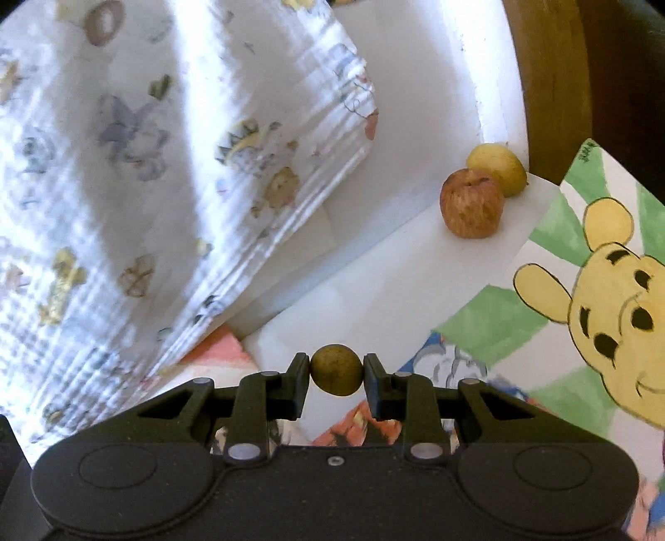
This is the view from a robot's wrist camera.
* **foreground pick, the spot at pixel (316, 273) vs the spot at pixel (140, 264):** the spot at pixel (140, 264)
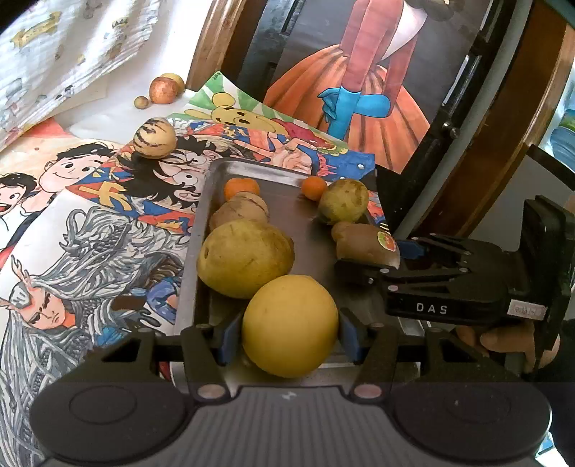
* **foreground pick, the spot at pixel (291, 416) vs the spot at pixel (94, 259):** the spot at pixel (291, 416)
